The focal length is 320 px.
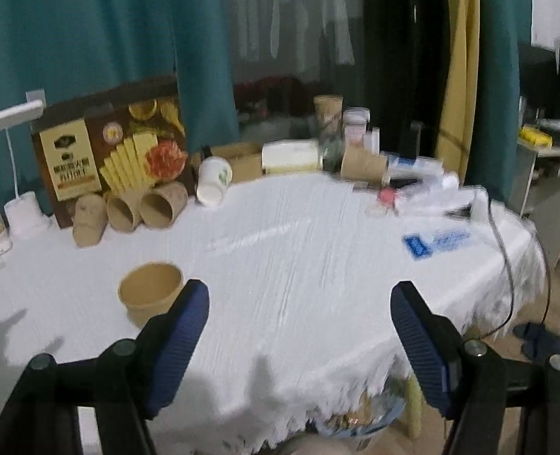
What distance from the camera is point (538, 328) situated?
95.5 centimetres

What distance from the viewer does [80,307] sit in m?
0.38

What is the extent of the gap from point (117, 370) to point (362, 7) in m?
1.50

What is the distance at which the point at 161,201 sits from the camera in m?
0.58

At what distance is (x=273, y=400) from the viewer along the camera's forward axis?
268 mm

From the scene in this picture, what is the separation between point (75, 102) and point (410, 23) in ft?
3.67

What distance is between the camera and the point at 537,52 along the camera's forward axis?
3.059 feet

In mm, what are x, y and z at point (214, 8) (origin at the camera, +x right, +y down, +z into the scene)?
(-148, -458, 541)

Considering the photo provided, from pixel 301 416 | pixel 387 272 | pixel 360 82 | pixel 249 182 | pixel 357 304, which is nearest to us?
pixel 301 416

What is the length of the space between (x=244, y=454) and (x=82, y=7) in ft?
2.81

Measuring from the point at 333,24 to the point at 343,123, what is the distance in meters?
0.90

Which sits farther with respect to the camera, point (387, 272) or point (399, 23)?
point (399, 23)

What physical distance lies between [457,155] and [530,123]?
57.1 cm

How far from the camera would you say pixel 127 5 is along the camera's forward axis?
521mm

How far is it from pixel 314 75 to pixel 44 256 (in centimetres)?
136.0

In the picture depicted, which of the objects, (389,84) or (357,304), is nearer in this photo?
(357,304)

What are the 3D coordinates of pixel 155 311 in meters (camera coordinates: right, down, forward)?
(-0.119, 0.081, 0.277)

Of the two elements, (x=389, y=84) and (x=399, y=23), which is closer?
(x=399, y=23)

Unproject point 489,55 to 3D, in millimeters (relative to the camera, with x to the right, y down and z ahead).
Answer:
(692, -559, 753)

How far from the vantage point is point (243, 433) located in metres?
0.28

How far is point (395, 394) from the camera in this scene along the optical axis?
641mm

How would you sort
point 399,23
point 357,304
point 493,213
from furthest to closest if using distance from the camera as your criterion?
point 399,23, point 493,213, point 357,304

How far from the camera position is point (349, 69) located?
52.15 inches
